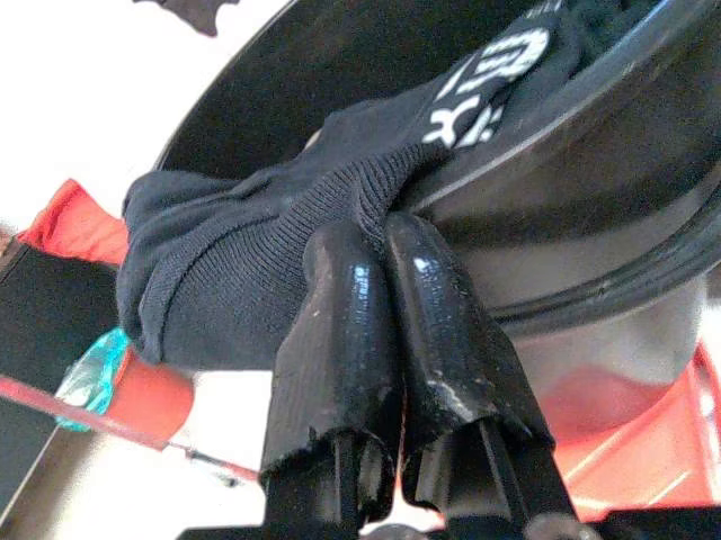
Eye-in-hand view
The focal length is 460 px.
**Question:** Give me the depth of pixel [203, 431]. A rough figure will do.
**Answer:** about 38 in

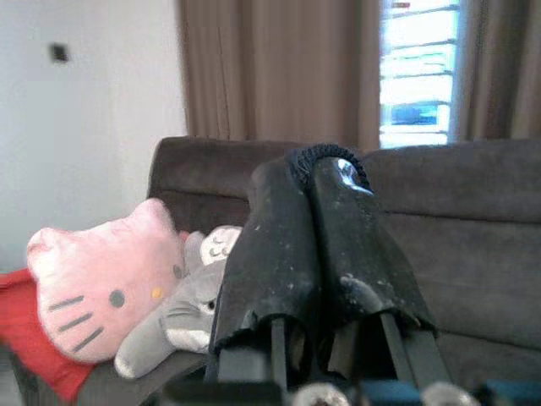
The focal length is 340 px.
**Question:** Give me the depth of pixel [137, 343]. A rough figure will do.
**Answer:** about 31 in

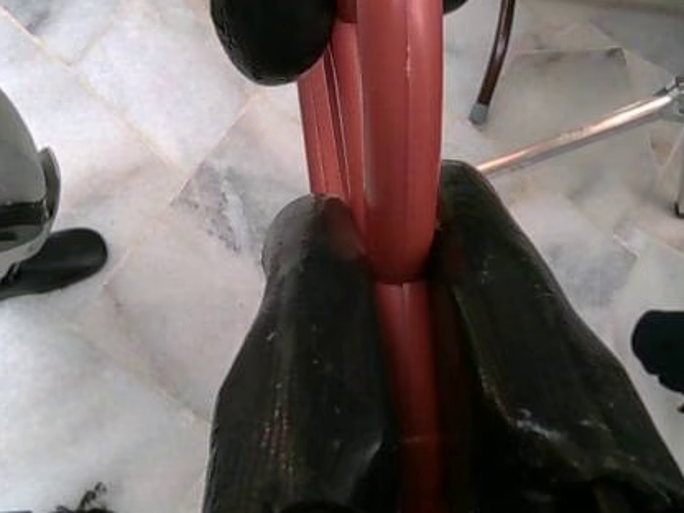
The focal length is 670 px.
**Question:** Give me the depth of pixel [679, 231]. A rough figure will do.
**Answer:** about 41 in

